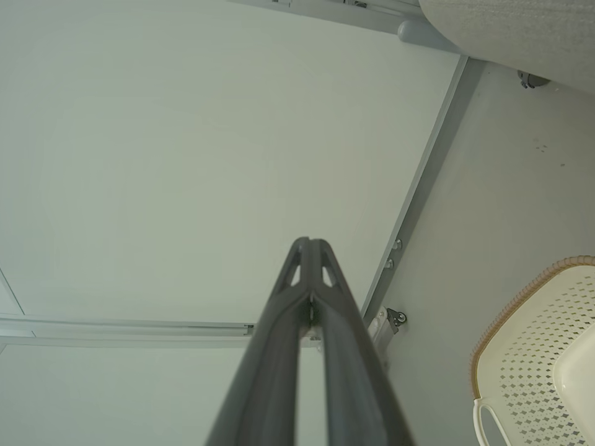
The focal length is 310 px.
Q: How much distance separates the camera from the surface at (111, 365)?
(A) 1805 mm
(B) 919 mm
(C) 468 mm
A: (B) 919 mm
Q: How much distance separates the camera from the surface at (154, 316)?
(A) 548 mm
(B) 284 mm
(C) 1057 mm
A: (C) 1057 mm
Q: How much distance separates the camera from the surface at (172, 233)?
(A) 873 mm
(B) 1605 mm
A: (A) 873 mm
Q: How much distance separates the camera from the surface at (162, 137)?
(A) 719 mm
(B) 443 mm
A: (A) 719 mm
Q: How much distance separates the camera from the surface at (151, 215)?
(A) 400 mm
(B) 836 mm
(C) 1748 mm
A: (B) 836 mm
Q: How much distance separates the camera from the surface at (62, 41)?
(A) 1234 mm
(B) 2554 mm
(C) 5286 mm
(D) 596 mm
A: (D) 596 mm
